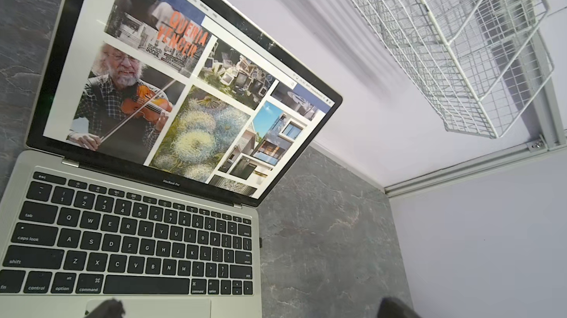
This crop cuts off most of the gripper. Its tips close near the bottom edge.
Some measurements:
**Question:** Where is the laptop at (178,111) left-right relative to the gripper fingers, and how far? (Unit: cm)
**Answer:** The lateral offset of the laptop at (178,111) from the gripper fingertips is 7.1 cm to the left.

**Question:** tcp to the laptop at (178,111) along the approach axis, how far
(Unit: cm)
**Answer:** The forward offset of the laptop at (178,111) from the gripper's fingertips along the gripper's axis is 21.4 cm.

